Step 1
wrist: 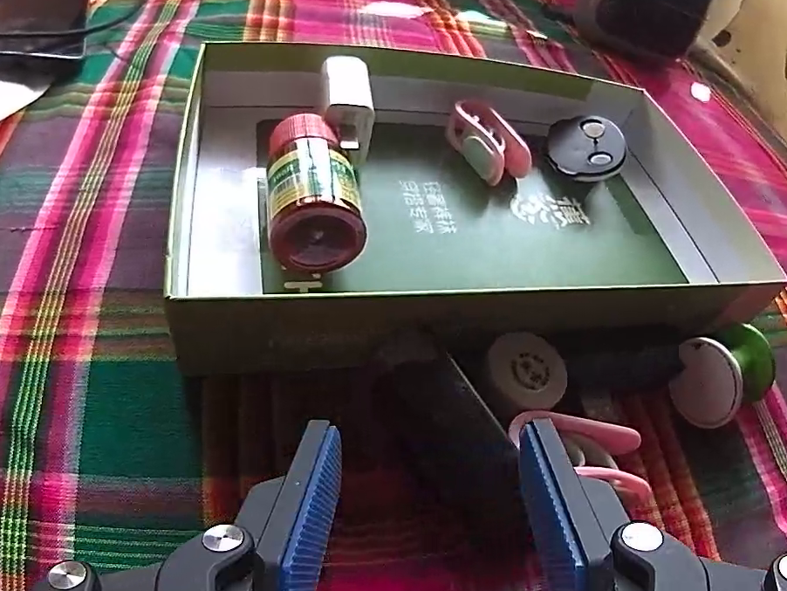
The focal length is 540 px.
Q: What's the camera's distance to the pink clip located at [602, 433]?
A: ~15.3 cm.
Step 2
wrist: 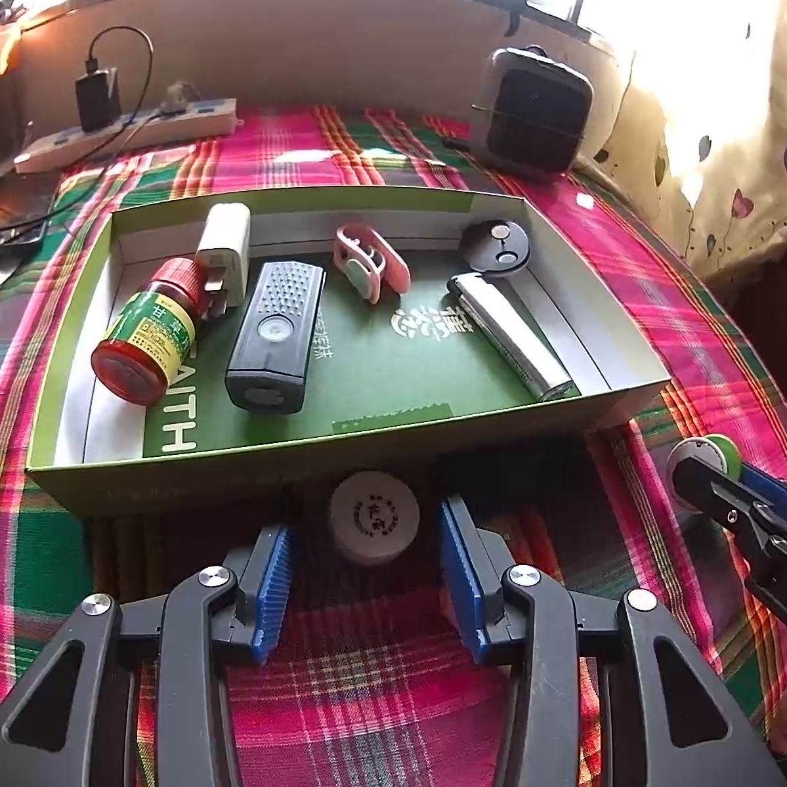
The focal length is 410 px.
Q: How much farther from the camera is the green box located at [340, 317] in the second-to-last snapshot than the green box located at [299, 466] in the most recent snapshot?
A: 3.0 cm.
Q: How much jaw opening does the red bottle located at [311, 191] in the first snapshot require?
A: ~3.0 cm.
